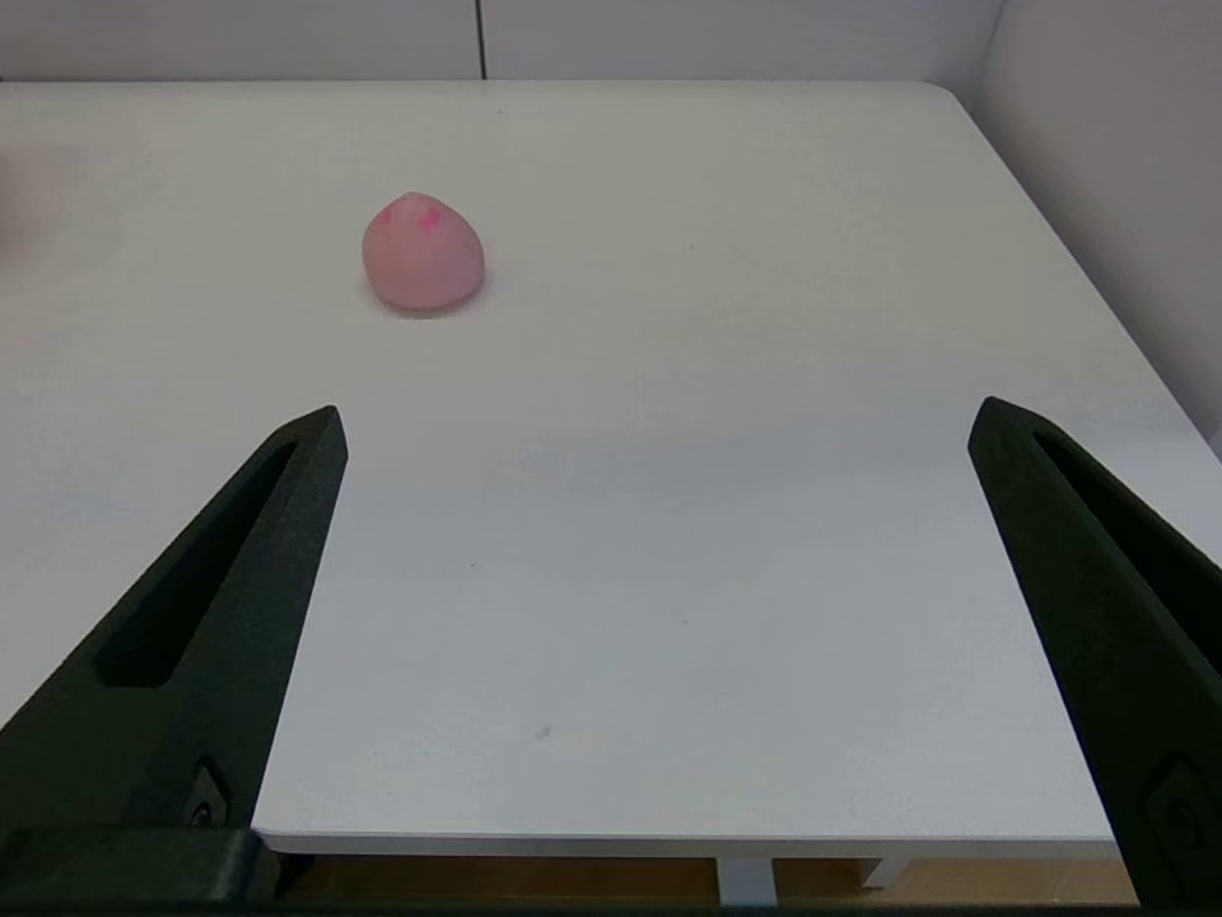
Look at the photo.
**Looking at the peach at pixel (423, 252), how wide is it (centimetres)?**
6.2

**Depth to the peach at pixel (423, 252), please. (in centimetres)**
41.7

